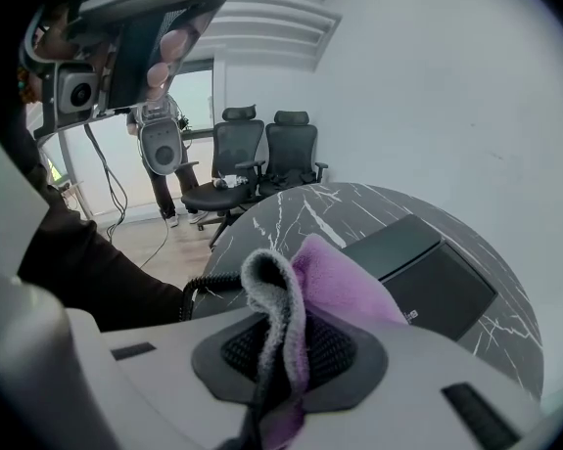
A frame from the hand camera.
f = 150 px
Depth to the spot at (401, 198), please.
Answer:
The distance between the lens and the spot at (401, 198) is 0.441 m.
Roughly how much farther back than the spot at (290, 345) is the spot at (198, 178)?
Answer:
The difference in camera distance, the spot at (198, 178) minus the spot at (290, 345), is 1.625 m.
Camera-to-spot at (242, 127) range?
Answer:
From the viewpoint of this photo, the spot at (242, 127) is 1.153 m away.
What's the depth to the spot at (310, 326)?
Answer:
The spot at (310, 326) has a depth from the camera of 0.078 m.
